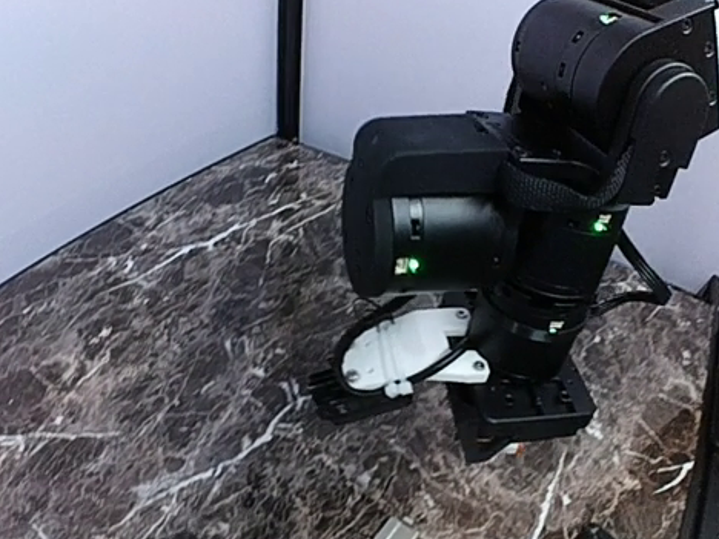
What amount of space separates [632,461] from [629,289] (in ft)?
0.834

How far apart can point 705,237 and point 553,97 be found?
1.871 ft

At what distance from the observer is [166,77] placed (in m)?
0.663

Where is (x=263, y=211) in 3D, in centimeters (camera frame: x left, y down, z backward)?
(12.3, -7.5, -66.5)

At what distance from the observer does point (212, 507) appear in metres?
0.343

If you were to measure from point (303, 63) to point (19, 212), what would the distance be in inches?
20.70

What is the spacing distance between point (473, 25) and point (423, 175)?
57.1 cm

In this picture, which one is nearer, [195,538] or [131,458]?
[195,538]

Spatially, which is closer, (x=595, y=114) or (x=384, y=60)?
(x=595, y=114)

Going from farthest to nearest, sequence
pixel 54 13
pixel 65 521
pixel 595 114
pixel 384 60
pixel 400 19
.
pixel 384 60 > pixel 400 19 > pixel 54 13 > pixel 65 521 > pixel 595 114

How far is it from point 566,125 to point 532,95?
2.3cm

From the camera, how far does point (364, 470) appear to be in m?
0.379

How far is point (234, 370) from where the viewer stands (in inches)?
17.69

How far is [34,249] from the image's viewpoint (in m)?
0.574

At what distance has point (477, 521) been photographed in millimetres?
345

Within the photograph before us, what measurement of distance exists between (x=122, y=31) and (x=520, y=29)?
550mm

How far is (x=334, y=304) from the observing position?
0.527 meters

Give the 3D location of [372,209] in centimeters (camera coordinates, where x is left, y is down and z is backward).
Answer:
(-0.5, -2.2, -19.1)

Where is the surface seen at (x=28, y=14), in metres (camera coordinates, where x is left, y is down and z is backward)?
(0.365, -0.281, -0.454)

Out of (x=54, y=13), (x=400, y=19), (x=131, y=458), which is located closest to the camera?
(x=131, y=458)

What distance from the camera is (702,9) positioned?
15.1cm

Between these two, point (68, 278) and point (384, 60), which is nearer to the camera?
point (68, 278)

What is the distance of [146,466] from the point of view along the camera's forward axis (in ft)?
1.199
